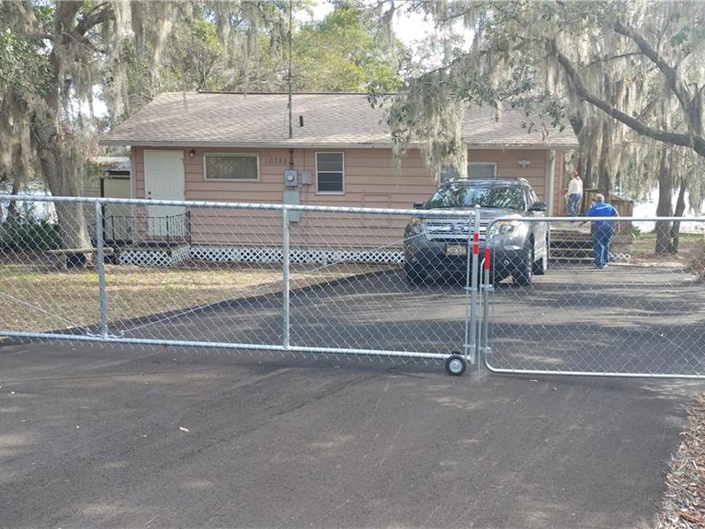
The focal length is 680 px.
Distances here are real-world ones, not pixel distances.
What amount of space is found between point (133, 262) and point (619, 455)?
1248cm

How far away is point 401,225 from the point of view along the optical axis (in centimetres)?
1599

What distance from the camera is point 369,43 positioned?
2961cm

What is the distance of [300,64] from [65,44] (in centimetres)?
1590

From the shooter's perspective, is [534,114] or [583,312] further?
[534,114]

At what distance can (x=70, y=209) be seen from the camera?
1575 centimetres

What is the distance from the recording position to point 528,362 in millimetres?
6523

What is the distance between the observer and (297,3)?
2163cm

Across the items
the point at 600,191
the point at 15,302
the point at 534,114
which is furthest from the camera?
the point at 600,191

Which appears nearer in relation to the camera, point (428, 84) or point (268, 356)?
point (268, 356)

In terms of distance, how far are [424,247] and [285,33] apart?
7948 millimetres

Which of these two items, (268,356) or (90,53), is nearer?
(268,356)

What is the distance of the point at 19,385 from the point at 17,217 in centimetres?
1421

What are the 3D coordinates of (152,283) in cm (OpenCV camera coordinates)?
(-343, 33, 1187)

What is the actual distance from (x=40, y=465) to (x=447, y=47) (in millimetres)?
10406

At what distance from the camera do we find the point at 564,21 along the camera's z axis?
1106cm

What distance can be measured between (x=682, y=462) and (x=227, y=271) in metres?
10.7

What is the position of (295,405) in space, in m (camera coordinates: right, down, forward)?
(-0.45, 1.11, 5.39)

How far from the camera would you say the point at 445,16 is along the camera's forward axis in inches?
476

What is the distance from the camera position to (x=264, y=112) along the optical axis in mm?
17886

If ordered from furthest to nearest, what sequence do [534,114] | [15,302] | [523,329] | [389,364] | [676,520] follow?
[534,114] → [15,302] → [523,329] → [389,364] → [676,520]

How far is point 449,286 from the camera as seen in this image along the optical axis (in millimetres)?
10530

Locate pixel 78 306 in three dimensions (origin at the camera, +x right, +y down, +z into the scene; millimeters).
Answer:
(-3777, 584, 9616)
